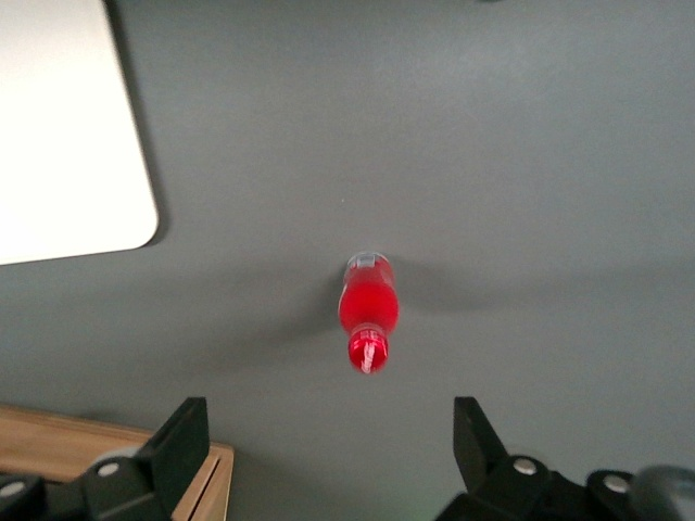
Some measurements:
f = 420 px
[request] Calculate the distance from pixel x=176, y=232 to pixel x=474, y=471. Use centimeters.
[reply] Approximately 40.4 centimeters
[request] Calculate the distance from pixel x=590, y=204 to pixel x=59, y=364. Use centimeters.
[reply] Approximately 61.9 centimeters
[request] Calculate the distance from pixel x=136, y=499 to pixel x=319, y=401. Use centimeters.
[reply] Approximately 43.4 centimeters
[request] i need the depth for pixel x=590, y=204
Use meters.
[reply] Approximately 0.431 meters
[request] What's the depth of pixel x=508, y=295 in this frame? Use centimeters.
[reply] Approximately 45.9 centimeters
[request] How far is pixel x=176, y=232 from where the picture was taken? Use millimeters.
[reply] Approximately 441 millimeters
